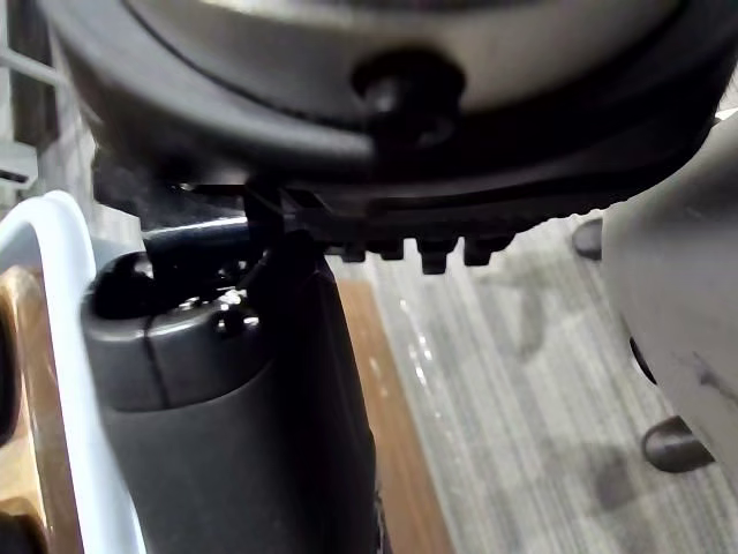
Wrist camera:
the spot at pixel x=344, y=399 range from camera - 3 inches
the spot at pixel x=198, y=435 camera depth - 2 inches
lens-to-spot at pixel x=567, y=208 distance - 3 inches
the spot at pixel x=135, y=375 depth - 2 inches
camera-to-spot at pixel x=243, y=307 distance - 2 inches
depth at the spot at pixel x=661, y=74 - 2 inches
